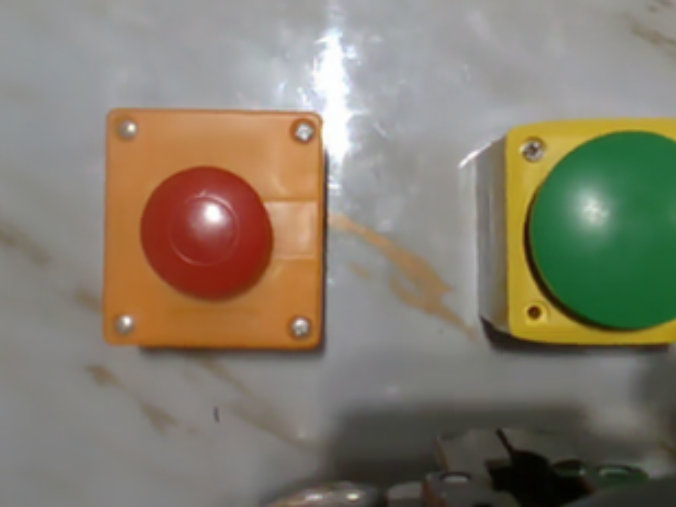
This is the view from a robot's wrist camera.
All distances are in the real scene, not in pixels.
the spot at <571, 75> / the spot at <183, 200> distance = 17 cm
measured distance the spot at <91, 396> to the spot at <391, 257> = 13 cm
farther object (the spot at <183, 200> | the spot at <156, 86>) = the spot at <156, 86>
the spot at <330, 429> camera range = 39 cm
